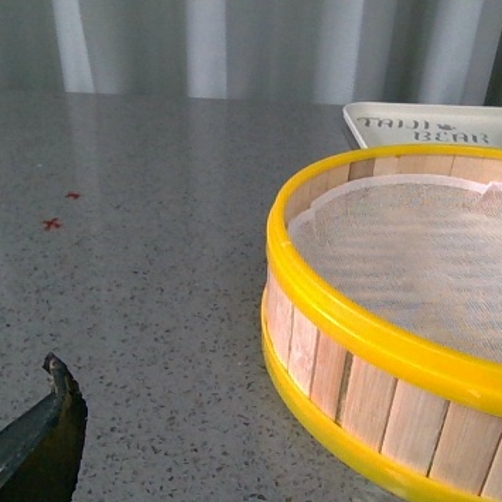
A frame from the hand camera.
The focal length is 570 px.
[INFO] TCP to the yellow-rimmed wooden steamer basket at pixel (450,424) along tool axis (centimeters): 5.9
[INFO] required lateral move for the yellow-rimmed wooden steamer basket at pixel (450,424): right
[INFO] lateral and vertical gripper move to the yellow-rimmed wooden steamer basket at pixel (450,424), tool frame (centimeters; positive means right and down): [5.2, 6.3]
